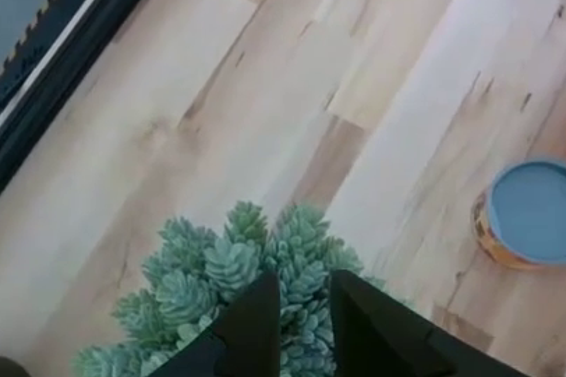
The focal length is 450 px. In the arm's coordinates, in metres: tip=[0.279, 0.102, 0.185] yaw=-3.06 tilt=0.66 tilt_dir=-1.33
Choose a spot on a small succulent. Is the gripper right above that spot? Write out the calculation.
Small succulent: at (232, 271)
Where the gripper would land: (311, 316)
Error right in the image ~ -0.030 m
Error up in the image ~ 0.016 m
Image right, in the arm's axes = (cos(yaw), sin(yaw)) = (cos(-3.06), sin(-3.06)) = (-0.997, -0.082)
Image up, in the arm's axes = (-sin(yaw), cos(yaw)) = (0.082, -0.997)
Move = error right * image right + error up * image up = -0.030 * (-0.997, -0.082) + 0.016 * (0.082, -0.997) = (0.031, -0.013) m
New position = tip + move = (0.279, 0.102) + (0.031, -0.013) = (0.310, 0.089) m
Distance to move = sqrt(0.031**2 + (-0.013)**2) = 0.034 m
Lined up (within 0.02 m)? 0.034 >= 0.02, so no
